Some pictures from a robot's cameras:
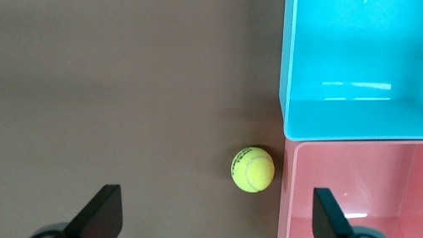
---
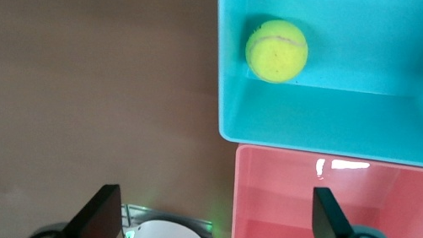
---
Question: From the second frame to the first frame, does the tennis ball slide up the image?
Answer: No.

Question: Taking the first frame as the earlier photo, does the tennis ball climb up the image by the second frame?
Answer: Yes.

